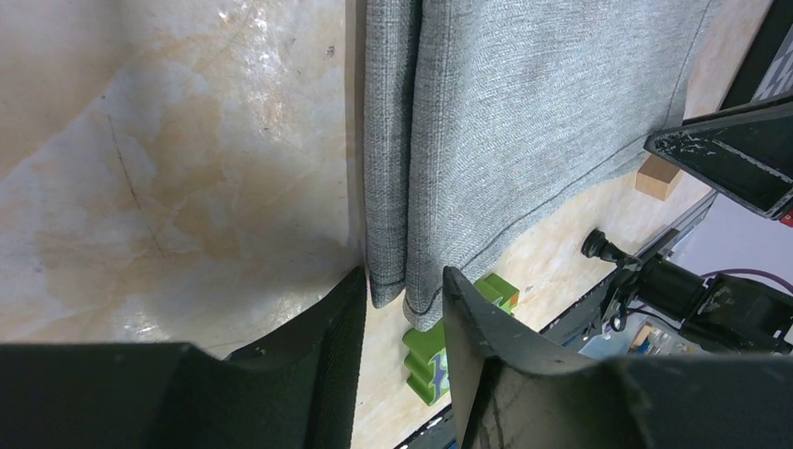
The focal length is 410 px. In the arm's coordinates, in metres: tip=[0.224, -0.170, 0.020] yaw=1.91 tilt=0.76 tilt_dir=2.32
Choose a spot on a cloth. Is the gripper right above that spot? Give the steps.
Cloth: at (549, 81)
Spot straight below the gripper: (391, 268)
Error right in the image ≈ 0.087 m
Error up in the image ≈ 0.055 m
Image right, in the arm's axes = (cos(yaw), sin(yaw)) = (cos(1.91), sin(1.91)) = (-0.333, 0.943)
Image up, in the arm's axes = (-sin(yaw), cos(yaw)) = (-0.943, -0.333)
Move = error right × image right + error up × image up = 0.087 × (-0.333, 0.943) + 0.055 × (-0.943, -0.333) = (-0.081, 0.064) m
Target = tip + move = (0.224, -0.170) + (-0.081, 0.064) = (0.143, -0.106) m
Distance to move = √((-0.081)² + 0.064²) = 0.103 m
Lined up (within 0.02 m)? 0.103 ≥ 0.02, so no
